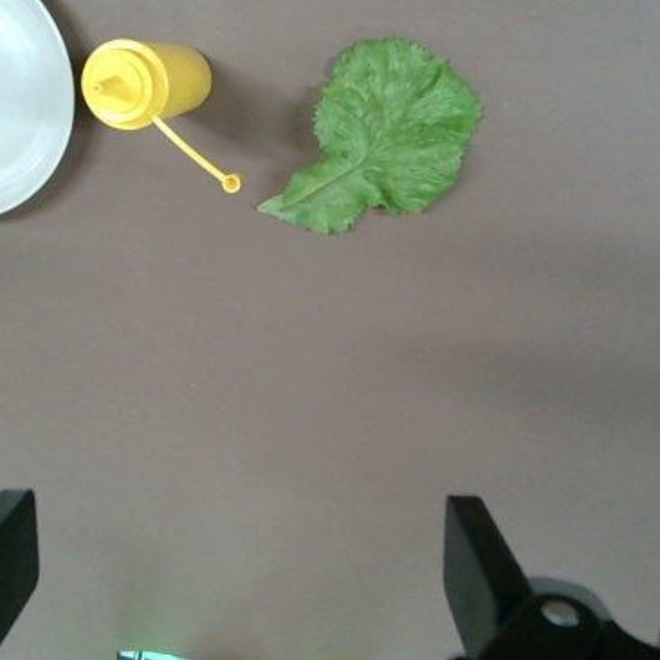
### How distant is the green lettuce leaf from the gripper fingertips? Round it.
37 cm in a straight line.

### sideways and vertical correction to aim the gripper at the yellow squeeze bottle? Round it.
Adjust 7 cm left and 13 cm up.

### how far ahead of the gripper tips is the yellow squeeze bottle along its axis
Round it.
22 cm ahead.

